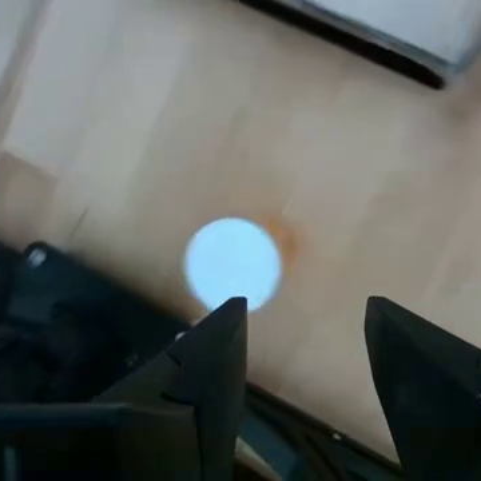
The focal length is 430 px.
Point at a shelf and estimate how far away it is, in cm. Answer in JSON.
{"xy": [408, 32], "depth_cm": 19.1}
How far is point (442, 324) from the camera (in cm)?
24.8
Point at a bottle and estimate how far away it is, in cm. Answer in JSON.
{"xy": [233, 262], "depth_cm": 19.7}
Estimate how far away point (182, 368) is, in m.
0.07
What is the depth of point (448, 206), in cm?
23.9
